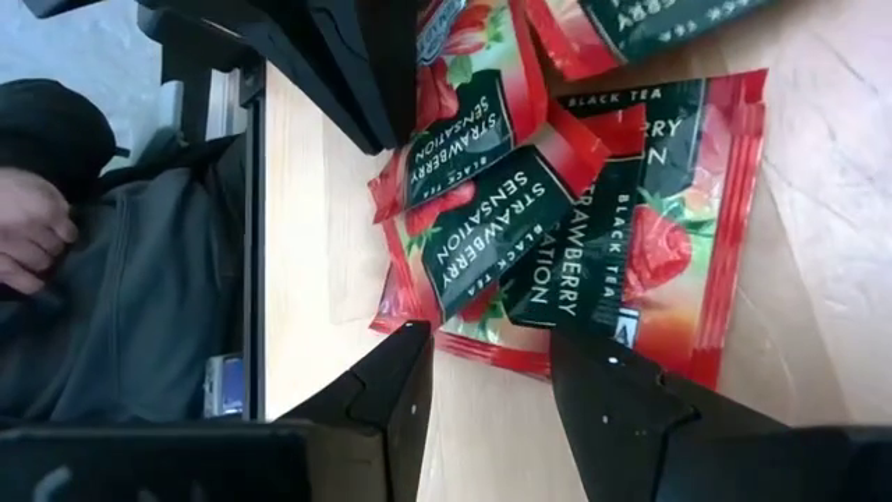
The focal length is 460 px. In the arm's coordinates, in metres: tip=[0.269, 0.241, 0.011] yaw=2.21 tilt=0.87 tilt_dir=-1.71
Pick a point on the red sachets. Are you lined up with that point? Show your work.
Red sachets: pixel (558, 223)
Where the gripper would land, going straight down: (515, 332)
Gap right in the image ~ 0.013 m
Gap up in the image ~ 0.026 m
Image right, in the arm's axes = (cos(yaw), sin(yaw)) = (cos(2.21), sin(2.21)) = (-0.597, 0.803)
Image up, in the arm's axes = (-sin(yaw), cos(yaw)) = (-0.803, -0.597)
Move = gap right * image right + gap up * image up = 0.013 * (-0.597, 0.803) + 0.026 * (-0.803, -0.597) = (-0.029, -0.005) m
Goal = tip + move = (0.269, 0.241) + (-0.029, -0.005) = (0.240, 0.236) m
Distance to move = sqrt((-0.029)**2 + (-0.005)**2) = 0.029 m
Lined up (within 0.02 m)? 0.029 >= 0.02, so no
